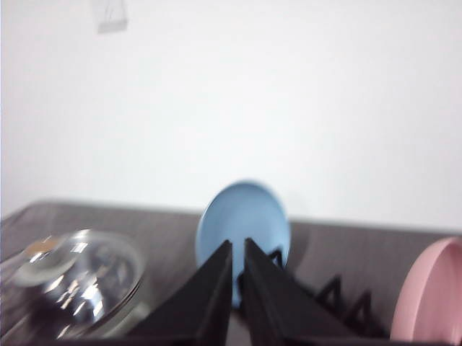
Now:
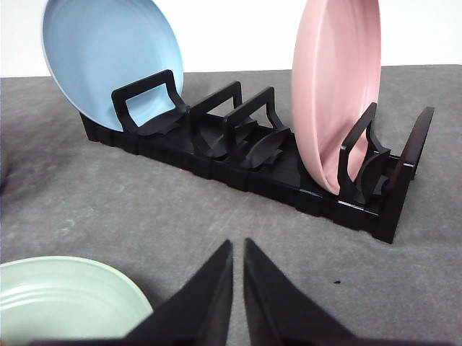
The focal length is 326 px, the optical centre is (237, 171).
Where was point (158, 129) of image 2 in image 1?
hidden
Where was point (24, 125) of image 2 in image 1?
[164, 269]
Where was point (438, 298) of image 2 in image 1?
out of view
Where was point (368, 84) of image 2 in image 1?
[459, 307]
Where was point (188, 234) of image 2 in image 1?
out of view
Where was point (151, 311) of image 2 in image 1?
out of view
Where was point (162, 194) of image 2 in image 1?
out of view
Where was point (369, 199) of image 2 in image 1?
out of view
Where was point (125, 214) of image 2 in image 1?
out of view
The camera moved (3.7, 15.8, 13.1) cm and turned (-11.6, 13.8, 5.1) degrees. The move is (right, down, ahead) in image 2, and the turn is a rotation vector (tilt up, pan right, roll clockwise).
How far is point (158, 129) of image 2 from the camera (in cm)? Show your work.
In image 1: hidden, so can't triangulate
Depth by eye ≈ 43.8 cm
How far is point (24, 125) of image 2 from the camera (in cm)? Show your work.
In image 1: (164, 269)
Lens distortion: small
Without the rotation = (164, 269) rotated by (11.6, -13.8, -5.1) degrees = (87, 215)
Shift in y = 215 - 125 = 90 px
Pixels from centre = 215 - 171 = 44 px
Depth = (focal length × move down - pixels from centre × move ahead) / shift = (326 × 15.8 - 44 × 13.1) / 90 = (5150.8 - 576.4) / 90 = 4574.4 / 90 = 50.8 cm
